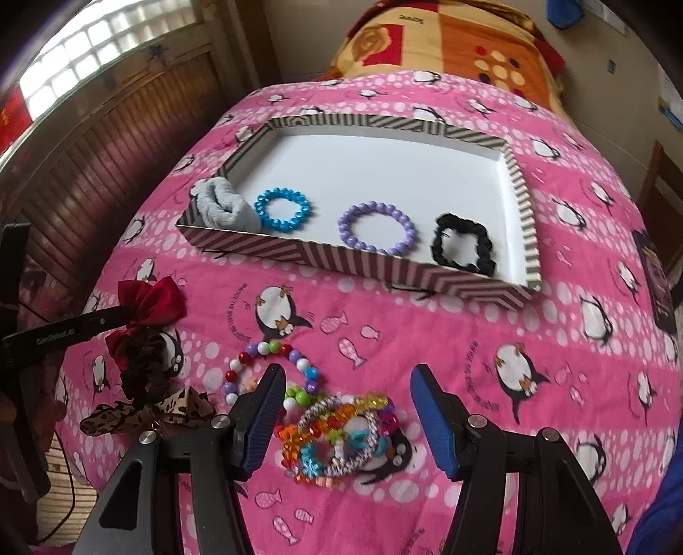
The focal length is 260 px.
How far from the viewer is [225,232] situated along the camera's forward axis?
0.657ft

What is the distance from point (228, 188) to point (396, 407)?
240 millimetres

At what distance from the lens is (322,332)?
0.624ft

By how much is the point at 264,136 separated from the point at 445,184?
25.1 cm

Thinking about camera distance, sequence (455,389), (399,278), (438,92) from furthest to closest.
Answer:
(438,92), (399,278), (455,389)

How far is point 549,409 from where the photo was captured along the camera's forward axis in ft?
0.456

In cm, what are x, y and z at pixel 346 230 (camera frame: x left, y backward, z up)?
(-0.3, -22.2, 6.3)

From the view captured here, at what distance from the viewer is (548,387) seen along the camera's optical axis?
147 millimetres

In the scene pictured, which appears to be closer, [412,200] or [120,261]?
[412,200]

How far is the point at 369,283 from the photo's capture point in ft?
0.669

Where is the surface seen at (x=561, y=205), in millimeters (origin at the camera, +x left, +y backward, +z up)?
(-268, -225, 120)

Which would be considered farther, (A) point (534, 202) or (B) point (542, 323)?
(A) point (534, 202)

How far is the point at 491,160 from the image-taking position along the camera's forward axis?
0.262 metres

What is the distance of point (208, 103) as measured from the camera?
0.465m

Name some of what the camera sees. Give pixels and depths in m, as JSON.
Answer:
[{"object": "black scrunchie", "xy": [465, 248], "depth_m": 0.206}, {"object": "striped tray", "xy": [325, 256], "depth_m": 0.192}]

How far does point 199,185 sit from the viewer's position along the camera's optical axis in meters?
0.303

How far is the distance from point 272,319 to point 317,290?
0.042 metres

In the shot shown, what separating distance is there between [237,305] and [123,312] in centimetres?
11.3
